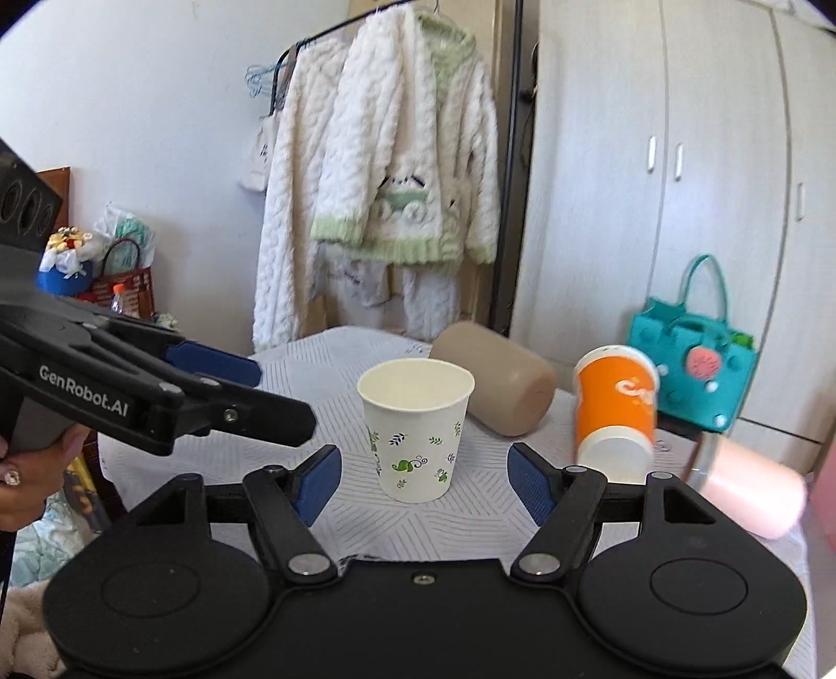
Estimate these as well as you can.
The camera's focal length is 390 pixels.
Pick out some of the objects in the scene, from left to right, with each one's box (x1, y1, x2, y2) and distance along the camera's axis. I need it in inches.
- red woven basket: [79, 238, 155, 320]; 34.9 in
- clear plastic bottle: [111, 284, 125, 314]; 30.8 in
- white fluffy jacket: [311, 6, 499, 265]; 29.2 in
- white paper cup: [357, 358, 475, 503]; 8.2 in
- white fluffy pants: [403, 265, 460, 342]; 44.4 in
- brown cylindrical cup: [430, 321, 556, 437]; 12.0 in
- orange cup: [575, 345, 659, 484]; 11.5 in
- teal handbag: [628, 254, 757, 432]; 24.8 in

